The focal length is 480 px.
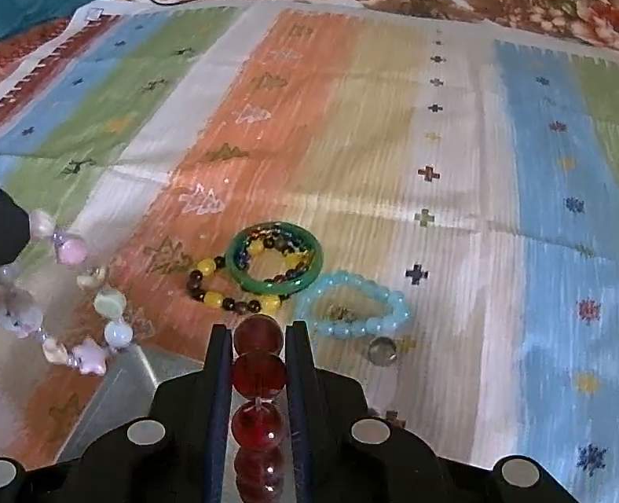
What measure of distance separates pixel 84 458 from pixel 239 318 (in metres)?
0.270

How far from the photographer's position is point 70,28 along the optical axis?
0.718 meters

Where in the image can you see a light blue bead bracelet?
(358,313)

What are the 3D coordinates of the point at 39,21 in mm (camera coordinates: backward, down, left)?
(-735, -433, 504)

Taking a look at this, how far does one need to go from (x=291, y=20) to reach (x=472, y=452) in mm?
610

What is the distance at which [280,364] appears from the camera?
0.395 feet

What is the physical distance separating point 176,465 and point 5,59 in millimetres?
846

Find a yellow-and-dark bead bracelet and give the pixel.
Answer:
(217, 290)

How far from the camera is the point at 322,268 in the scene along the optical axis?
363mm

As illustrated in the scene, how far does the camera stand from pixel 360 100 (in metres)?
0.507

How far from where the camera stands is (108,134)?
482 millimetres

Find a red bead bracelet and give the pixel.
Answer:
(260, 380)

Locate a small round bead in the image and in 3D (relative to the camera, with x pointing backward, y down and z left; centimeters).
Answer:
(382, 350), at (-31.4, 6.6, -4.9)

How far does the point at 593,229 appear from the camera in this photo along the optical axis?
375mm

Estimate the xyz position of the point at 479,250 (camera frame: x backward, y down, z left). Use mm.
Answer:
(-362, 0, -133)

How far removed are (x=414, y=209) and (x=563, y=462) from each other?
23.1 centimetres

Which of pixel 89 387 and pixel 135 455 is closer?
pixel 135 455

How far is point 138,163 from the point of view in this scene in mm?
447

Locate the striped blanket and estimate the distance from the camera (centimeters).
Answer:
(543, 200), 39.9 centimeters

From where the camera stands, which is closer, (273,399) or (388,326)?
(273,399)

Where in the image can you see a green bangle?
(276, 258)

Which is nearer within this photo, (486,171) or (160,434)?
(160,434)

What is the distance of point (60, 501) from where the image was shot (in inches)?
2.48
